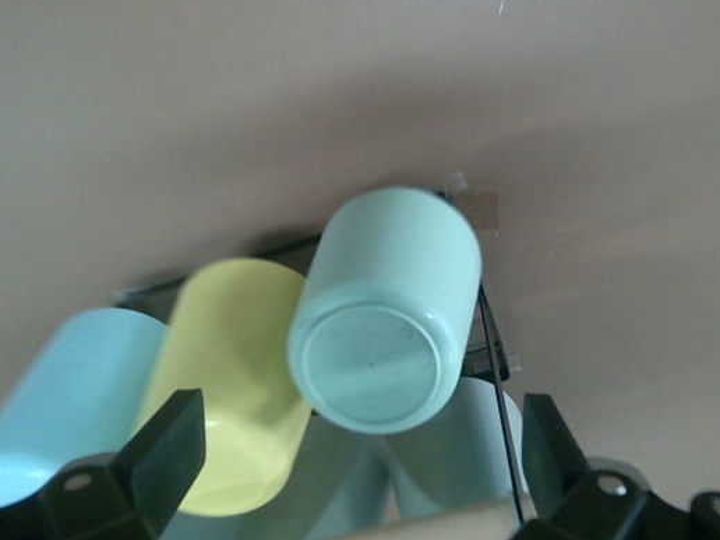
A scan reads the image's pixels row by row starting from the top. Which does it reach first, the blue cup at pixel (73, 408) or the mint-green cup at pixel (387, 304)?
the mint-green cup

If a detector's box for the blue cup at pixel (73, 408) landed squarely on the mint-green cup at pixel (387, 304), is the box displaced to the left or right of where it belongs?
right

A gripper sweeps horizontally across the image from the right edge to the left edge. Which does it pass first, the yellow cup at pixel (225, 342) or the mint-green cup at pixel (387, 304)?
the mint-green cup

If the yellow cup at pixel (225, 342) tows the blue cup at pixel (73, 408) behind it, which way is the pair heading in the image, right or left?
right

